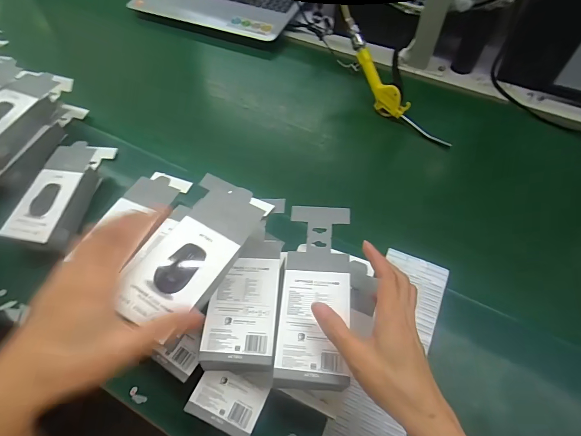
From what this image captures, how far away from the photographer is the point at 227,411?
1.121 ft

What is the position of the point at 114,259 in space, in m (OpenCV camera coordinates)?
(-0.135, 0.032, 0.267)

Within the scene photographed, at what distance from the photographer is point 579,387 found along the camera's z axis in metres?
0.380

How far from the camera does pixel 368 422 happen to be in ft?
1.226

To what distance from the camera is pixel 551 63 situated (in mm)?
615

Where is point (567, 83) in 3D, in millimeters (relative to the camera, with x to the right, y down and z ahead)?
(485, -235, 606)

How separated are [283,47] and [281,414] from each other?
701mm

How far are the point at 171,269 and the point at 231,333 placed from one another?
85 mm

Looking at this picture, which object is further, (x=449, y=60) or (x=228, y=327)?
(x=449, y=60)

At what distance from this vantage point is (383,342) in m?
0.287

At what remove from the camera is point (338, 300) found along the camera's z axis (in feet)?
1.142

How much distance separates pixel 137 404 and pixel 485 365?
1.315 feet

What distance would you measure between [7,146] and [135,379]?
0.389 m

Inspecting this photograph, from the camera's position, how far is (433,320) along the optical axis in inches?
16.82

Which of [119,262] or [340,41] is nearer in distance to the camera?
[119,262]

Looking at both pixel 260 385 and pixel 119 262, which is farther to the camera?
pixel 260 385

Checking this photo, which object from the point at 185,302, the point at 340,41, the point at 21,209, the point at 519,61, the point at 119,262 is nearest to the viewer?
the point at 119,262

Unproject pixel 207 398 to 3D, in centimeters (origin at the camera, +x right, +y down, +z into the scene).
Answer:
(-8.3, 18.0, 34.7)

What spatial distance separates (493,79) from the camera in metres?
0.673

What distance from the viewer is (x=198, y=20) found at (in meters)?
0.775

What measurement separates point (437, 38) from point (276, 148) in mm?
381

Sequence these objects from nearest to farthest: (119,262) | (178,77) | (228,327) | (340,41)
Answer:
1. (119,262)
2. (228,327)
3. (340,41)
4. (178,77)

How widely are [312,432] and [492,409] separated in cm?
20.2
